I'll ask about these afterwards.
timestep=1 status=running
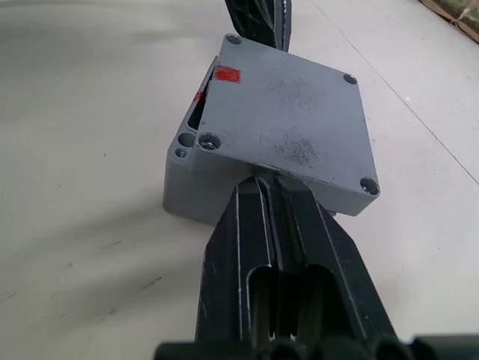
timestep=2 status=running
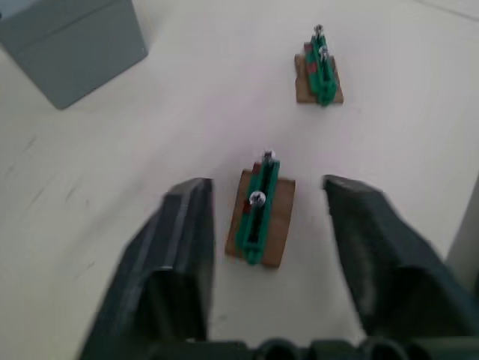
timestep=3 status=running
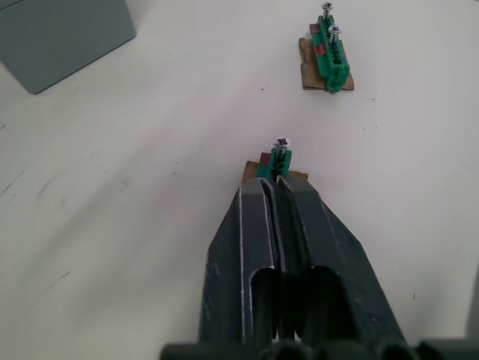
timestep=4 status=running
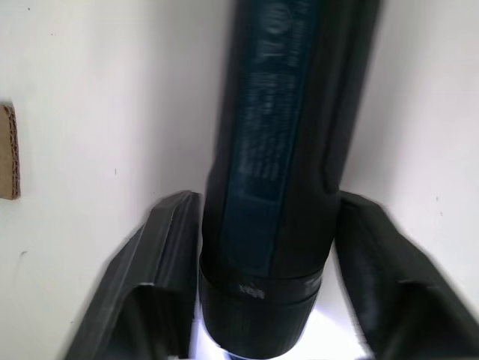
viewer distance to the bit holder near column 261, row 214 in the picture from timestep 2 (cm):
11.4
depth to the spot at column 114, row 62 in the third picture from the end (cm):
17.1
